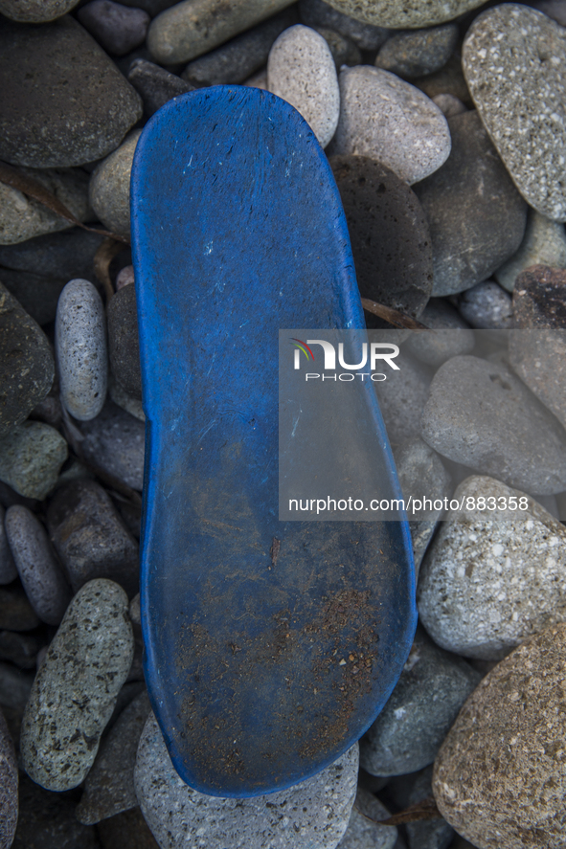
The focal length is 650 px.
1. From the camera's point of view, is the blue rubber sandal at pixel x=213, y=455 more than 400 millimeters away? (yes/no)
No.
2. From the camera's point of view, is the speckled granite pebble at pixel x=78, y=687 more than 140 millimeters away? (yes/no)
Yes.
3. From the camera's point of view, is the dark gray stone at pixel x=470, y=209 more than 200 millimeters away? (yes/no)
Yes.
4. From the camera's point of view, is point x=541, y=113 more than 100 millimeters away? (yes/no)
Yes.
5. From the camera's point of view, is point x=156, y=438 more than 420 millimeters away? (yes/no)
No.
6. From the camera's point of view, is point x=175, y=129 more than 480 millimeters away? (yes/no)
No.
